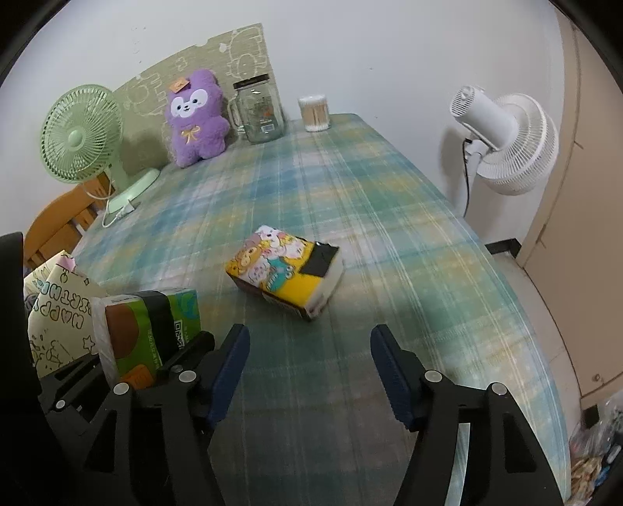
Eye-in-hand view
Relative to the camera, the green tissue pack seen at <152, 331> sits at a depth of 10.5 cm.
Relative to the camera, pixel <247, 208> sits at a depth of 26.9 cm.
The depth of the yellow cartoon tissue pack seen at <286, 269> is 15.7 cm.
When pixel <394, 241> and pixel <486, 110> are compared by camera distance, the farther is pixel <486, 110>.
